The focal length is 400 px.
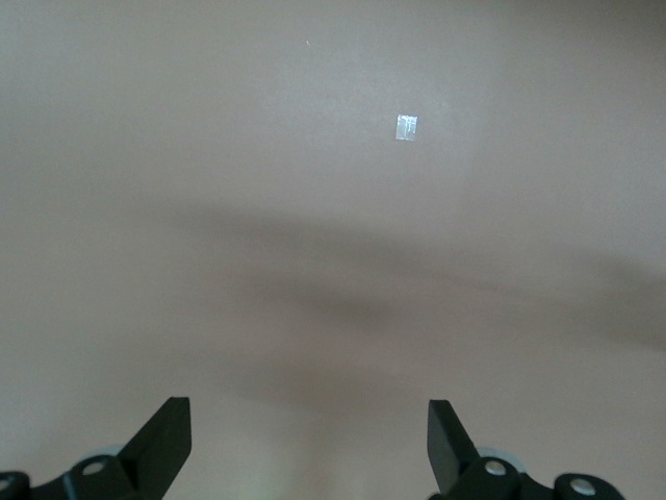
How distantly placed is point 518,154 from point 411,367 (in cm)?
33.4

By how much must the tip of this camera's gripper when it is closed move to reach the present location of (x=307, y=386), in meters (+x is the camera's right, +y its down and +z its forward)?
(-0.034, 0.142, 0.457)

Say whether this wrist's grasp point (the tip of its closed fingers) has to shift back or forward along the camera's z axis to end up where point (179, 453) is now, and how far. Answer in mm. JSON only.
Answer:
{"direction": "back", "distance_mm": 22}

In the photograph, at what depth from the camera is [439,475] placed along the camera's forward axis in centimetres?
13.3

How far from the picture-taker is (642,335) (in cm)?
58.2

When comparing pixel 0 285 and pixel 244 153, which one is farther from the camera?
pixel 0 285

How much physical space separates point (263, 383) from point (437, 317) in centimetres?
28.4

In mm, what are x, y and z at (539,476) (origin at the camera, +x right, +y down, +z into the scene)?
(330, 360, 648)

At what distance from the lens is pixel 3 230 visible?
57.0 centimetres

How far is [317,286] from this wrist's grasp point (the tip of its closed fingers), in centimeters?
41.4

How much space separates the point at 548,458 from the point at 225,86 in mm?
735

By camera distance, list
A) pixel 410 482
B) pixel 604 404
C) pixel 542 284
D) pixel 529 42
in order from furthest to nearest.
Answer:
pixel 410 482
pixel 604 404
pixel 542 284
pixel 529 42

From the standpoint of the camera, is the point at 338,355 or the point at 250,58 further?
the point at 338,355

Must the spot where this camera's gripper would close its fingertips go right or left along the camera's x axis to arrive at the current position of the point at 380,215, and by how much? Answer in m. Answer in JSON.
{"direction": "right", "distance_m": 0.070}

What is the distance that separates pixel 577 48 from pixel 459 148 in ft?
0.584

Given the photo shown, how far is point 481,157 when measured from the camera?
523mm

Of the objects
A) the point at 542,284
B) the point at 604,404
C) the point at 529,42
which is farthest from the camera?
the point at 604,404

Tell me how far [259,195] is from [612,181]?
1.534 feet

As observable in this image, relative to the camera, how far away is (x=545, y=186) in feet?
1.737

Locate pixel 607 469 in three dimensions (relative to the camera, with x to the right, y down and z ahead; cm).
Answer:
(43.3, 34.3, 64.0)

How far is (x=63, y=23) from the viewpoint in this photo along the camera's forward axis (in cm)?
49.6

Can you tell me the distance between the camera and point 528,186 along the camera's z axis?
20.87 inches

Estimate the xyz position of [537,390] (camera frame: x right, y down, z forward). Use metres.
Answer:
(0.306, 0.206, 0.609)

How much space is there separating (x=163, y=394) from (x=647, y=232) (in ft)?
2.441

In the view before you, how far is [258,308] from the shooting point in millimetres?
590

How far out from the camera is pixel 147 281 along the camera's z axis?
584 millimetres
